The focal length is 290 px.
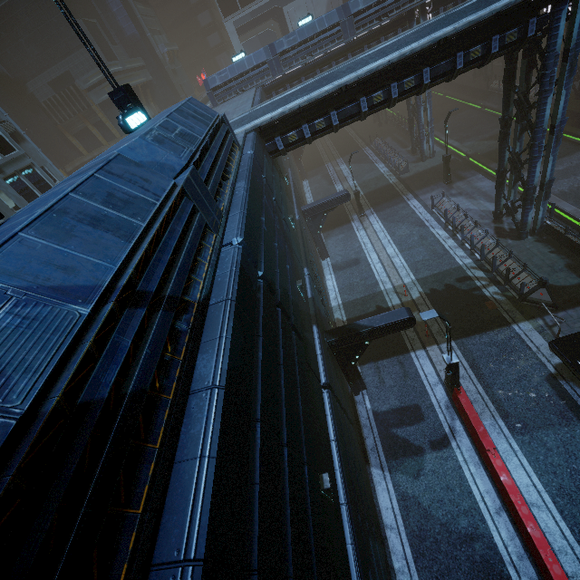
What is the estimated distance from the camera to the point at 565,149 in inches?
945

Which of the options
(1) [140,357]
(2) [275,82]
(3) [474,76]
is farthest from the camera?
(3) [474,76]

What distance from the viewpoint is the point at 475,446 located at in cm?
1175

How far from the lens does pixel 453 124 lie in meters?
35.0

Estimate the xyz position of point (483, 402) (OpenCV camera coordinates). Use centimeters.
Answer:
(846, 493, 1268)

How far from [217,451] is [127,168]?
4.30 m

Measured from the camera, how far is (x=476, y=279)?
17219 mm

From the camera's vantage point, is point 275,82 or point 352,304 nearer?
point 352,304

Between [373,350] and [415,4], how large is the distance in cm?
2507

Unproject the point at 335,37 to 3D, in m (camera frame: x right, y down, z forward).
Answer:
(3.50, -19.32, 22.20)

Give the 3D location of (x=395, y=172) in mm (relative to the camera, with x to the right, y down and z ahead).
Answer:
(10905, -12122, 29953)

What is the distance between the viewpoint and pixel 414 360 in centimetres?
1521

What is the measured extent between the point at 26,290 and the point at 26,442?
129cm

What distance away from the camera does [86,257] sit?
3012 mm

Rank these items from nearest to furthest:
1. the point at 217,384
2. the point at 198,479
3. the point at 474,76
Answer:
the point at 198,479
the point at 217,384
the point at 474,76

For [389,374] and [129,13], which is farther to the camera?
[129,13]

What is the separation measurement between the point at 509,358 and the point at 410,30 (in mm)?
16548

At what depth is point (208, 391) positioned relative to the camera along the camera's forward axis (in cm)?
333

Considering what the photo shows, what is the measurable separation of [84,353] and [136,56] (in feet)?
157

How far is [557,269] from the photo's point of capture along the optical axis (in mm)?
15695

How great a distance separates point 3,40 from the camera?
2773 cm

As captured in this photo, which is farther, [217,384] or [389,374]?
[389,374]

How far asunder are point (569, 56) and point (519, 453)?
16.2 metres
